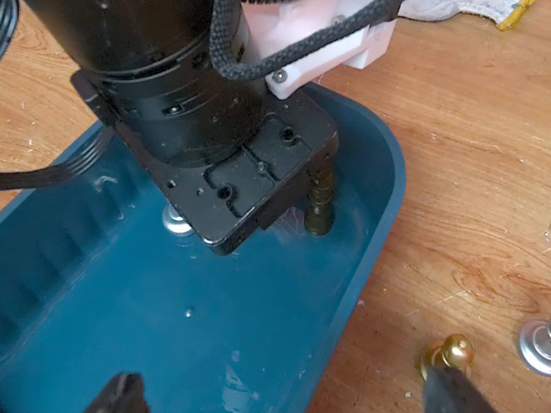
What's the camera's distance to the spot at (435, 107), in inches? roughly 13.6 in
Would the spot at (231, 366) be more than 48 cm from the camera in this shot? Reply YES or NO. NO
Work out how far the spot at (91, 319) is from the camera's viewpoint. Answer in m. roughly 0.276 m
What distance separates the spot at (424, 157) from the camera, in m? roughly 0.322 m
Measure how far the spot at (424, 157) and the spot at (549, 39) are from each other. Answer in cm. roughly 17.0 cm
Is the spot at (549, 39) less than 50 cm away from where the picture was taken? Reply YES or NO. YES
